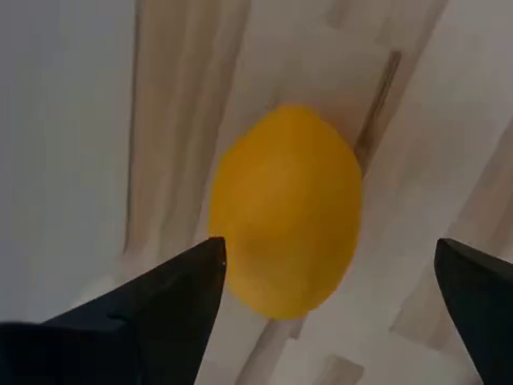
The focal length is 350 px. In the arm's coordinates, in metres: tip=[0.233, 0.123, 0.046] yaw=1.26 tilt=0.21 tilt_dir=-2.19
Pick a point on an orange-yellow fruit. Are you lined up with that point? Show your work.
Orange-yellow fruit: pixel (286, 208)
Spot straight below the gripper: (341, 237)
Error right in the image ≈ -0.018 m
Error up in the image ≈ 0.013 m
Image right, in the arm's axes = (cos(yaw), sin(yaw)) = (cos(1.26), sin(1.26)) = (0.306, 0.952)
Image up, in the arm's axes = (-sin(yaw), cos(yaw)) = (-0.952, 0.306)
Move = error right * image right + error up * image up = -0.018 * (0.306, 0.952) + 0.013 * (-0.952, 0.306) = (-0.018, -0.013) m
Target = tip + move = (0.233, 0.123) + (-0.018, -0.013) = (0.215, 0.110) m
Length of the move = sqrt((-0.018)^2 + (-0.013)^2) = 0.022 m
Lined up (within 0.02 m)? 0.022 >= 0.02, so no
